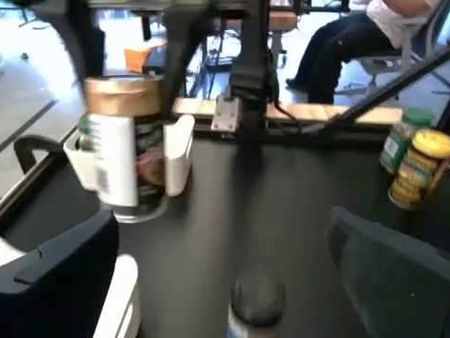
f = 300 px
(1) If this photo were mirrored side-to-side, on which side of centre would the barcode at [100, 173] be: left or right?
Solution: Right
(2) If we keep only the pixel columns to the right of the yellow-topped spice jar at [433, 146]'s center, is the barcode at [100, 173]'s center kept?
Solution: No
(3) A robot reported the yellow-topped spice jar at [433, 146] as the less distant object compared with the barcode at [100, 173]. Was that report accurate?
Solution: No
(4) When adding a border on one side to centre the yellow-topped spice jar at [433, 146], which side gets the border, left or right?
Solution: Right
